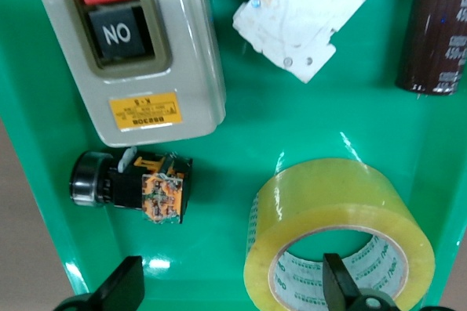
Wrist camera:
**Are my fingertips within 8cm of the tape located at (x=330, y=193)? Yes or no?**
yes

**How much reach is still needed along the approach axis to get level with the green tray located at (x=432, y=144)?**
about 2.7cm

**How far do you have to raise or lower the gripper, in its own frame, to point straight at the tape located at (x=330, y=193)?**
3.5cm up

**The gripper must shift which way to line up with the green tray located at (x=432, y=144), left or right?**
right

